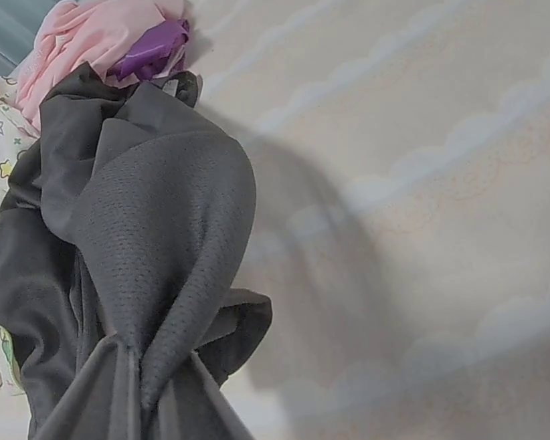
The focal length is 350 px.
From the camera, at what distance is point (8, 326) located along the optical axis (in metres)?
0.19

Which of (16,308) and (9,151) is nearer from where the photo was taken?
(16,308)

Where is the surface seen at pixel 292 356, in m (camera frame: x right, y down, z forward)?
(0.010, 0.058, 0.154)

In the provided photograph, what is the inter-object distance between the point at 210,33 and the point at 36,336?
0.992 feet

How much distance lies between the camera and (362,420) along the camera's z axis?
0.13 meters

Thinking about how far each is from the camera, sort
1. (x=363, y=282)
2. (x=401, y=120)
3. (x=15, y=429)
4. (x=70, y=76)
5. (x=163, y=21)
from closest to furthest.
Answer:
(x=363, y=282) → (x=401, y=120) → (x=15, y=429) → (x=70, y=76) → (x=163, y=21)

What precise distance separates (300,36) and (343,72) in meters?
0.06

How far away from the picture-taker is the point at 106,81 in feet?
0.91

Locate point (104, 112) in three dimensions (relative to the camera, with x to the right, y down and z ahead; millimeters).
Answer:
(-127, -82, 235)

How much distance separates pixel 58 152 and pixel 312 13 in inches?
8.40

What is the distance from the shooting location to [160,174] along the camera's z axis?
0.11m

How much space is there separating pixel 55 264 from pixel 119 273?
15.6 centimetres

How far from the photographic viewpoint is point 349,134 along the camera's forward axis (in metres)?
0.19

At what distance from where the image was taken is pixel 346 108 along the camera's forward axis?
195 millimetres

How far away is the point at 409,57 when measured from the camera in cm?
18.6

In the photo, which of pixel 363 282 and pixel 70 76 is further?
pixel 70 76

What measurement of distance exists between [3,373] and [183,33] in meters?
0.32

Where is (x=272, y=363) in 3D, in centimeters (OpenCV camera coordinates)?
(0.2, 6.3, 15.6)

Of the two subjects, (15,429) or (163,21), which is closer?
(15,429)

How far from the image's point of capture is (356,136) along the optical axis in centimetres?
18.5

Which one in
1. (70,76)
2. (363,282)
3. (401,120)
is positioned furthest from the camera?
(70,76)

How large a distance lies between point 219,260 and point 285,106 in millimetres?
147

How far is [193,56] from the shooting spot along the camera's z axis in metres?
0.30
